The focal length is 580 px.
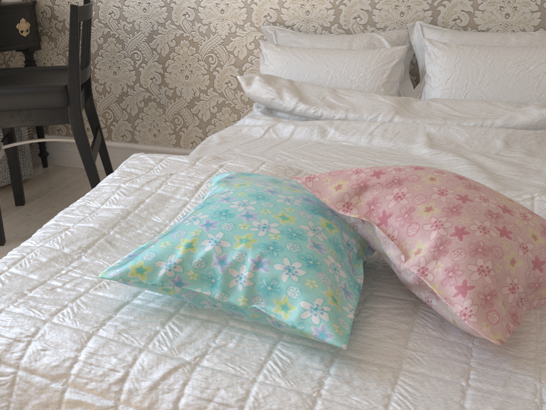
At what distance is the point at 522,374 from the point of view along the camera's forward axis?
0.74 meters

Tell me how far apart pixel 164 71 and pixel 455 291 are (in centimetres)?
207

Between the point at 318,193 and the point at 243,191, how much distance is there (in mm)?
124

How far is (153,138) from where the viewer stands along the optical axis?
2.71 meters

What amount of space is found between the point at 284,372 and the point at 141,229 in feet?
1.55

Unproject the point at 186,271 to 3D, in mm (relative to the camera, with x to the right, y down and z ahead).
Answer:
(-124, 94, 835)

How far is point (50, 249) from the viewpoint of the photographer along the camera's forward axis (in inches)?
40.2

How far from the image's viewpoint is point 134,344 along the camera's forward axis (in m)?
0.81

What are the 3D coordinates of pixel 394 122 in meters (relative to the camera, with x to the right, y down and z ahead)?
(0.37, -0.25, 1.73)

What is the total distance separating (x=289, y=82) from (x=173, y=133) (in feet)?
3.05

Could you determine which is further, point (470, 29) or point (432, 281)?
point (470, 29)

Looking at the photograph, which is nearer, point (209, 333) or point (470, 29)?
point (209, 333)

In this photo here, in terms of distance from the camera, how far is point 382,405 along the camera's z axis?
2.29ft

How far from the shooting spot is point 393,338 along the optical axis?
804 millimetres

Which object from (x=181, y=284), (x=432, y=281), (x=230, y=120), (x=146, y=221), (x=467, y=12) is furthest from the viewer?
(x=230, y=120)

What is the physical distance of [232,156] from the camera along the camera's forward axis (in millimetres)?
1577

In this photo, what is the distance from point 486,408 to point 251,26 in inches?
76.8

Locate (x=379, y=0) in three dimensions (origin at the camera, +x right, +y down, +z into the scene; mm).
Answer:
(407, -780, 2149)

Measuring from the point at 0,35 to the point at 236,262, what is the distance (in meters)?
2.08

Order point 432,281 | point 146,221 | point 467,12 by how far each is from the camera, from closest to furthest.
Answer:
point 432,281
point 146,221
point 467,12

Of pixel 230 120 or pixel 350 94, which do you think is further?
pixel 230 120

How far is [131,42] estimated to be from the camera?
8.37 ft

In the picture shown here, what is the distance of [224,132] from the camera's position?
1.75 metres
